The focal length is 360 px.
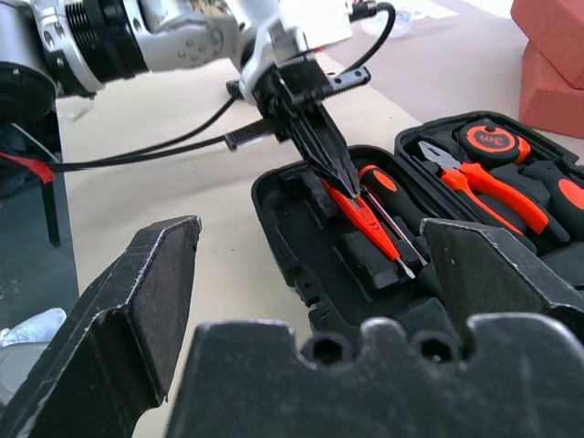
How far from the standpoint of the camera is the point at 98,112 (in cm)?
45.2

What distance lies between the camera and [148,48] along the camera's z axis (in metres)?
0.268

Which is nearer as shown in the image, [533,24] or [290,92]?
[290,92]

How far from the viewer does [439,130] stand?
0.367m

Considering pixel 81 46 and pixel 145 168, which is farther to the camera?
pixel 145 168

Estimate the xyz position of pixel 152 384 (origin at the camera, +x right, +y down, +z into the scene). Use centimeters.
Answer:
(-2.5, 3.1, 6.7)

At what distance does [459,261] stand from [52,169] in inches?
14.16

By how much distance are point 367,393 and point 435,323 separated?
20.4 centimetres

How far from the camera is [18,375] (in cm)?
30.7

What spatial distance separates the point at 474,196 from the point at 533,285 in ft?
0.862

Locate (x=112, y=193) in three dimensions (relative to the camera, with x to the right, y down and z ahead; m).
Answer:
(-0.166, -0.023, 0.344)

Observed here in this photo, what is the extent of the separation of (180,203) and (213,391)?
0.305 m

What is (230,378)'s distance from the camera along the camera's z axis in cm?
4.4

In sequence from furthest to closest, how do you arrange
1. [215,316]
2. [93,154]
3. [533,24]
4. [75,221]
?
[533,24] > [93,154] > [75,221] > [215,316]

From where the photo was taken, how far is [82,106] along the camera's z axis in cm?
46.4

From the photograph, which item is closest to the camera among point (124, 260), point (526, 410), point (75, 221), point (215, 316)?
point (526, 410)

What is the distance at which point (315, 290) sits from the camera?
236 mm

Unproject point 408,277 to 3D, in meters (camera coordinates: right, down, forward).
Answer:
(0.085, 0.041, 0.252)

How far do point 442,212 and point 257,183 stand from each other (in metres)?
0.151

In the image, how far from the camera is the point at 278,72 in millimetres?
259

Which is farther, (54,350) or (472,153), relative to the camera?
(472,153)

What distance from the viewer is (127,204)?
334 mm
